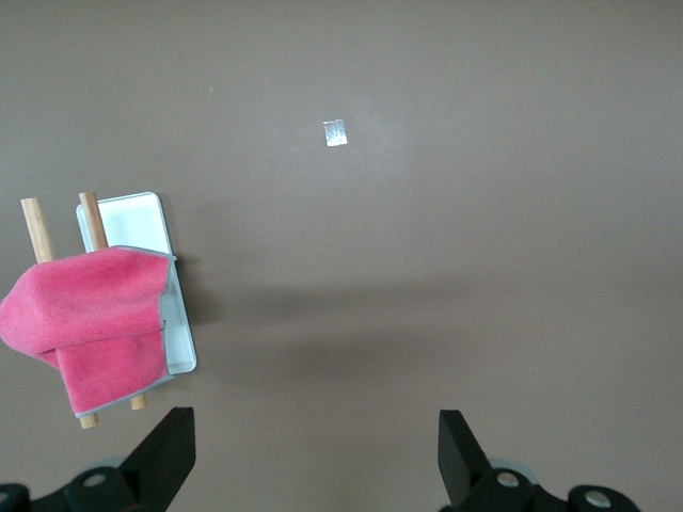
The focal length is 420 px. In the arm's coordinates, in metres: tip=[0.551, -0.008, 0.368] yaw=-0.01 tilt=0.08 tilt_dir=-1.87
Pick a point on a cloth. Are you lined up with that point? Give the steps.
Cloth: pixel (81, 314)
Going straight down, the gripper lands at: (343, 261)
Offset right in the image ≈ -0.255 m
Offset up in the image ≈ -0.025 m
Image right, in the arm's axes = (cos(yaw), sin(yaw)) = (cos(-0.01), sin(-0.01)) = (1.000, -0.010)
Image up, in the arm's axes = (-sin(yaw), cos(yaw)) = (0.010, 1.000)
Move = offset right × image right + offset up × image up = -0.255 × (1.000, -0.010) + (-0.025) × (0.010, 1.000) = (-0.255, -0.022) m
New position = tip + move = (0.551, -0.008) + (-0.255, -0.022) = (0.296, -0.030) m
Distance to move = √((-0.255)² + (-0.022)²) = 0.256 m
Lined up (within 0.02 m)? 0.256 ≥ 0.02, so no
